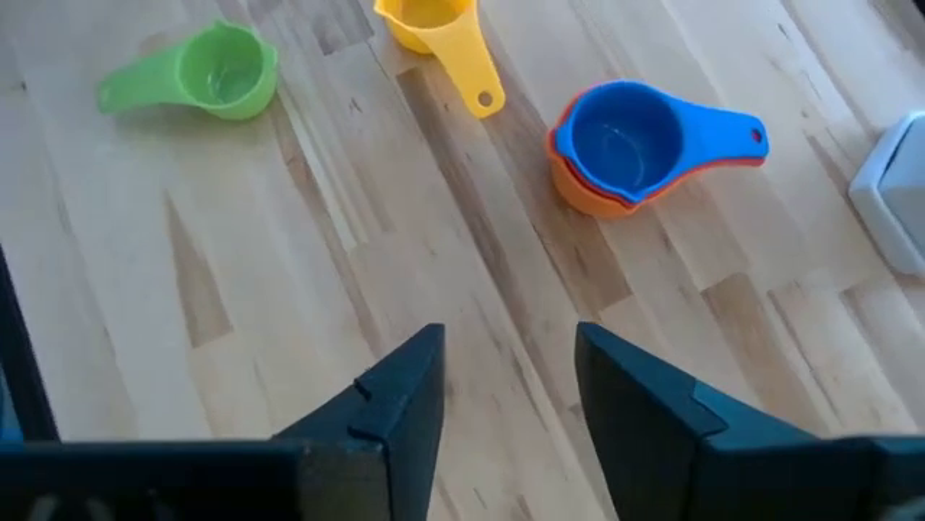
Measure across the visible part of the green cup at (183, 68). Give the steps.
Physical span ≈ 10.8 cm
Endpoints: (127, 65), (276, 73)
Span in pixels = √((276 − 127)² + (73 − 65)²) = 149 px
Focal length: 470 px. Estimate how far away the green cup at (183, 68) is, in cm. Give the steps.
Distance from the camera = focal length × physical span / span in pixels = 470 × 10.8 / 149 = 34.1 cm
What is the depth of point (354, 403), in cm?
6.7
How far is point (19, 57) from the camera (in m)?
0.37
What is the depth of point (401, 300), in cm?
33.6
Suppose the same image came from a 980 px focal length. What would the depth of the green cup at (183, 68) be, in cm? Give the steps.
Distance from the camera = focal length × physical span / span in pixels = 980 × 10.8 / 149 = 71.0 cm
